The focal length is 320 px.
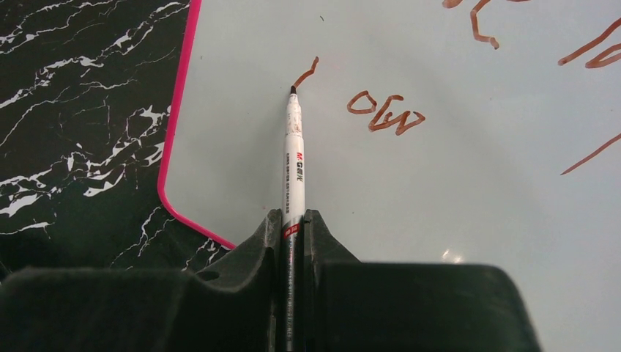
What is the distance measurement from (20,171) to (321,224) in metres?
0.281

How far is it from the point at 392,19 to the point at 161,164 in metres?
0.176

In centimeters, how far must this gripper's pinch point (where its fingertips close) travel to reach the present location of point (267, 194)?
6.6

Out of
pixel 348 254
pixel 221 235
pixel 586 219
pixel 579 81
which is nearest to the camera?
pixel 348 254

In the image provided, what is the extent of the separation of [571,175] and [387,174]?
0.292 feet

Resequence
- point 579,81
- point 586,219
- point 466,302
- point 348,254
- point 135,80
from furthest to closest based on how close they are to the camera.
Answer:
point 135,80 > point 586,219 > point 579,81 > point 348,254 > point 466,302

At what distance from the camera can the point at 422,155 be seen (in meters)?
0.171

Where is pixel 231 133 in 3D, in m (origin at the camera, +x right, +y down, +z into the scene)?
(-0.050, -0.029, 0.197)

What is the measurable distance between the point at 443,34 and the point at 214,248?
0.731 ft

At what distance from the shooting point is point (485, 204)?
174 mm

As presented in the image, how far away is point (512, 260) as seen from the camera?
0.607ft

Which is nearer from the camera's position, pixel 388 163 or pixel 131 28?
pixel 388 163

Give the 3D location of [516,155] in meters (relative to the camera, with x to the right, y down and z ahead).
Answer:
(0.103, -0.012, 0.158)

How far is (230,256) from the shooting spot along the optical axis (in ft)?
0.297

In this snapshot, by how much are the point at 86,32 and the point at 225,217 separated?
0.800ft

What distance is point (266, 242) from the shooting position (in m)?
0.100

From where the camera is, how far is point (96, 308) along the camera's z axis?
0.032 metres

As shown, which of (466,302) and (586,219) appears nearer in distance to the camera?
(466,302)

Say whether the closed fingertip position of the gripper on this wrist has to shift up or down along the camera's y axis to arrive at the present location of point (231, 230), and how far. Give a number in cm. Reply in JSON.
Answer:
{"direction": "down", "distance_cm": 2.0}

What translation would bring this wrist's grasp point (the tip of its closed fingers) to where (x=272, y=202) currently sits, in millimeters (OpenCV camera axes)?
(-18, -2, 64)

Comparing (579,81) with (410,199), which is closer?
(579,81)

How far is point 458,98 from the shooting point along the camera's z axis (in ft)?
0.503

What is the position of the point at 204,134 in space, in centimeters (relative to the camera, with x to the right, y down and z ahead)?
(-6.8, -2.9, 20.3)

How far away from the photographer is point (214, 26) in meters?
0.169

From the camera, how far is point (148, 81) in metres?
0.301

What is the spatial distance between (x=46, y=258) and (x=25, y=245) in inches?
0.75

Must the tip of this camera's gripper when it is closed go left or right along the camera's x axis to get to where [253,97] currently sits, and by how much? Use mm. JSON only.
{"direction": "left", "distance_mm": 25}
